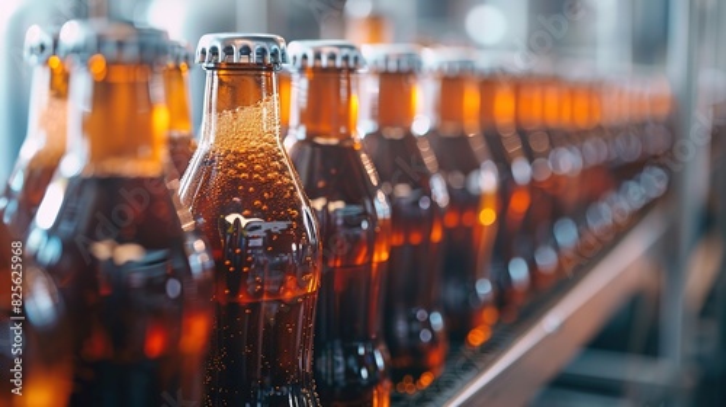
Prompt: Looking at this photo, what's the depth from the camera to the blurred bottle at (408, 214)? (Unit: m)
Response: Approximately 0.682 m.

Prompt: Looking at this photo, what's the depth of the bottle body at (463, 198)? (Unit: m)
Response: Approximately 0.778 m.

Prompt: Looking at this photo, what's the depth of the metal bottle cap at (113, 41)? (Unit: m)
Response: Approximately 0.451 m.

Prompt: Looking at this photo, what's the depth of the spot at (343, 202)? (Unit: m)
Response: Approximately 0.591 m.

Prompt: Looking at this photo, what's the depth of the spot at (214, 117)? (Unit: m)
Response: Approximately 0.527 m.

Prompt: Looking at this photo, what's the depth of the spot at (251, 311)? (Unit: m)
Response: Approximately 0.527 m.

